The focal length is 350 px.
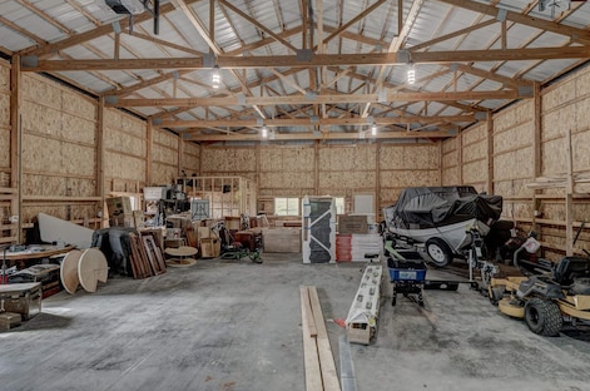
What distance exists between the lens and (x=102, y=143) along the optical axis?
11321 millimetres

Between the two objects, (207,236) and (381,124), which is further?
(381,124)

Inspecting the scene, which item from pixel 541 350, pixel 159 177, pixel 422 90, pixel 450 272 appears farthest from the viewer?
pixel 159 177

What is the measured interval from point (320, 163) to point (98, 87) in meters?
10.8

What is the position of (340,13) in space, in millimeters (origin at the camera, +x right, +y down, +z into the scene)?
(1282, -5121, 9705)

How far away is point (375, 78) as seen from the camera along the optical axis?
13.0 meters

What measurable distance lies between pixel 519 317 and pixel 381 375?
313 centimetres

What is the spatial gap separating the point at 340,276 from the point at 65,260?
5.86 m

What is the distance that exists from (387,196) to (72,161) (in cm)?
1381

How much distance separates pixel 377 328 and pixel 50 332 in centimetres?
468

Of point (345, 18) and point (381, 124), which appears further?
point (381, 124)

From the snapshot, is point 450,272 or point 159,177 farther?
point 159,177

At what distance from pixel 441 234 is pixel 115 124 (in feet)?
37.4

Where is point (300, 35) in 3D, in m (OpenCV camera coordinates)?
(0.18, -5.12, 11.10)

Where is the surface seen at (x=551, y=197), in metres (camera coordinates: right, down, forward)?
(7.02, 0.05, 9.33)

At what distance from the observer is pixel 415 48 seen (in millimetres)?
7888

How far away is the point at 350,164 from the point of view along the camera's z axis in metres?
18.4

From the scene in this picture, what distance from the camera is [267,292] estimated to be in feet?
23.1

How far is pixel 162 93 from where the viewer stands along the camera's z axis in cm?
1290

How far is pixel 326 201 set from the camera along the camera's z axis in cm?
1014

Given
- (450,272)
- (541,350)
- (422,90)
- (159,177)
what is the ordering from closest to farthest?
(541,350), (450,272), (422,90), (159,177)

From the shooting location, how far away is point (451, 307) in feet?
19.8

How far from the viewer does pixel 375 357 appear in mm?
4100
